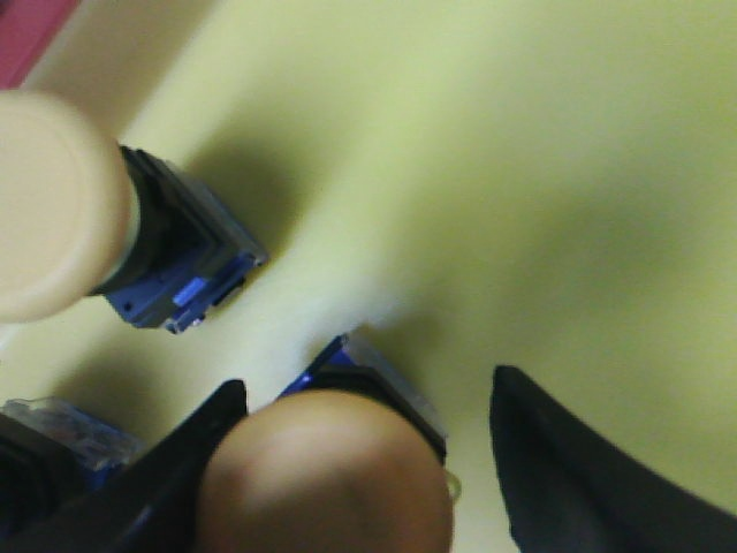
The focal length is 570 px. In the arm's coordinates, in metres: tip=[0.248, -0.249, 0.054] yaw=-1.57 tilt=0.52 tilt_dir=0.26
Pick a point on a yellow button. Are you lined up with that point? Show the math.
Yellow button: at (328, 472)
Going straight down, the gripper lands at: (379, 419)
Gap right in the image ~ -0.001 m
Gap up in the image ~ -0.002 m
Image right, in the arm's axes = (cos(yaw), sin(yaw)) = (cos(-1.57), sin(-1.57)) = (0.001, -1.000)
Image up, in the arm's axes = (-sin(yaw), cos(yaw)) = (1.000, 0.001)
Move = gap right * image right + gap up * image up = -0.001 * (0.001, -1.000) + (-0.002) * (1.000, 0.001) = (-0.002, 0.001) m
New position = tip + move = (0.248, -0.249) + (-0.002, 0.001) = (0.246, -0.248) m
Distance to move = sqrt((-0.002)**2 + 0.001**2) = 0.002 m
Lined up (within 0.02 m)? 0.002 < 0.02, so yes
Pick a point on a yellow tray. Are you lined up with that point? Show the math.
Yellow tray: at (553, 173)
Going straight down, the gripper lands at: (379, 419)
Gap right in the image ~ 0.045 m
Gap up in the image ~ 0.061 m
Image right, in the arm's axes = (cos(yaw), sin(yaw)) = (cos(-1.57), sin(-1.57)) = (0.001, -1.000)
Image up, in the arm's axes = (-sin(yaw), cos(yaw)) = (1.000, 0.001)
Move = gap right * image right + gap up * image up = 0.045 * (0.001, -1.000) + 0.061 * (1.000, 0.001) = (0.061, -0.045) m
New position = tip + move = (0.248, -0.249) + (0.061, -0.045) = (0.309, -0.294) m
Distance to move = sqrt(0.061**2 + (-0.045)**2) = 0.076 m
Lined up (within 0.02 m)? 0.076 >= 0.02, so no
